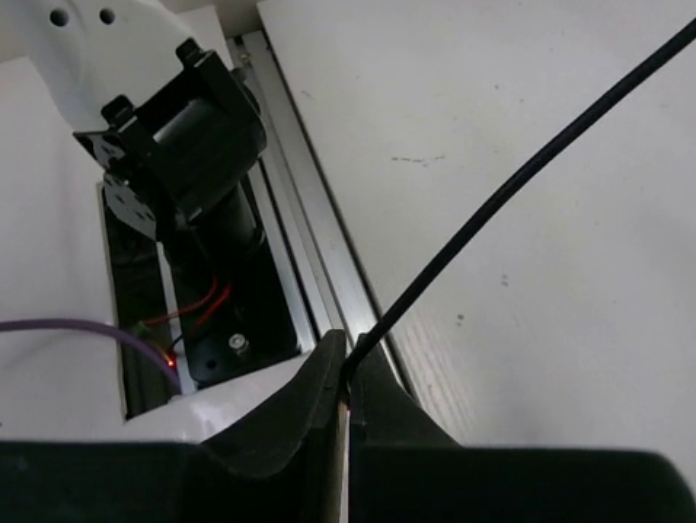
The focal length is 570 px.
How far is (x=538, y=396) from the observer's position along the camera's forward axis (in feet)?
1.07

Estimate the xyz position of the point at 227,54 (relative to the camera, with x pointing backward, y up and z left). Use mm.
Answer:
(-526, 188, 109)

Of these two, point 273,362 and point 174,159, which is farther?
point 273,362

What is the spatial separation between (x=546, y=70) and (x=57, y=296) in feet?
1.38

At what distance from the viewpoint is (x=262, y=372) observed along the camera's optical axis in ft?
1.15

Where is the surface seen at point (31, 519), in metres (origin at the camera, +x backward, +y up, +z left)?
(-0.031, -0.014, 0.017)

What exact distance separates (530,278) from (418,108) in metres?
0.18

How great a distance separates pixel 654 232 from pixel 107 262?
1.257ft

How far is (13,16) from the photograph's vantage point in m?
0.24

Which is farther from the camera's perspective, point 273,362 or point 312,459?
point 273,362

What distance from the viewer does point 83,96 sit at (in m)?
0.26

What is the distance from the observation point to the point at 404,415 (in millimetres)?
89

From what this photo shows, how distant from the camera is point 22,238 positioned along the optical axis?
0.44 m

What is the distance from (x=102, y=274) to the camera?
41.1 centimetres

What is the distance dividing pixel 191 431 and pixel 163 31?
21.5cm

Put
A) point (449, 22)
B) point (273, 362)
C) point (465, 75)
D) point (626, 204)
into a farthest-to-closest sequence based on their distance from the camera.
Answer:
point (449, 22) → point (465, 75) → point (626, 204) → point (273, 362)

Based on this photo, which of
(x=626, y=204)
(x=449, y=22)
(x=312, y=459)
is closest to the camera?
(x=312, y=459)

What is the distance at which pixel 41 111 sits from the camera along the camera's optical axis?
519 millimetres

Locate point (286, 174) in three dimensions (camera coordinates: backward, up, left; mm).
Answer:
(-457, 69, 49)

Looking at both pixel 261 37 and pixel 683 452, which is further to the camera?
pixel 261 37

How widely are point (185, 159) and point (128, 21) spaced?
6.5 centimetres

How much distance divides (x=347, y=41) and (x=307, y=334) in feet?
0.98

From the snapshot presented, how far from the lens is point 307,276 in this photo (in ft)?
1.30
